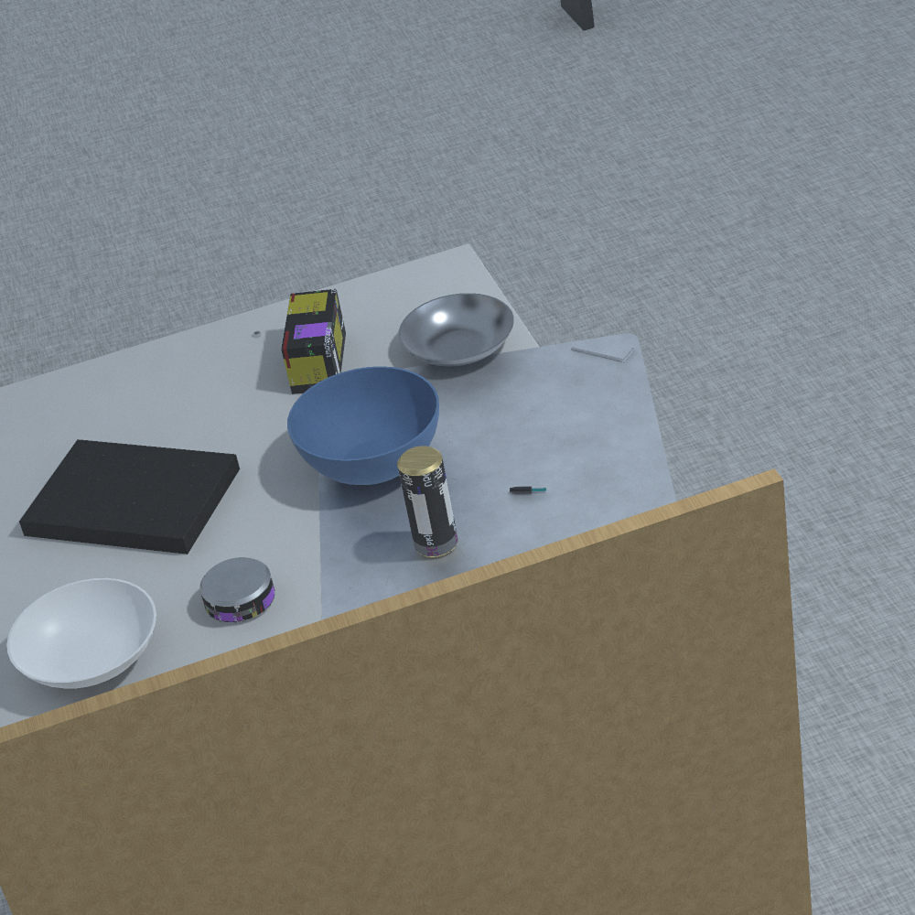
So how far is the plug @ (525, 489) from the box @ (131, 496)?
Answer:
The plug @ (525, 489) and the box @ (131, 496) sit about 50 cm from each other.
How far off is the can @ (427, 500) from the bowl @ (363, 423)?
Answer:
The can @ (427, 500) lies at a distance from the bowl @ (363, 423) of about 29 cm.
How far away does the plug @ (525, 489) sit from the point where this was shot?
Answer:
Seen from the camera, the plug @ (525, 489) lies at a depth of 259 cm.
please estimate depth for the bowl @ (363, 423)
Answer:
The camera is separated from the bowl @ (363, 423) by 273 cm.
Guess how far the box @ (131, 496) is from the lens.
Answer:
The range from the camera to the box @ (131, 496) is 266 cm.
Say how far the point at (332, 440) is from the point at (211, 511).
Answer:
The point at (211, 511) lies at a distance from the point at (332, 440) of about 18 cm.
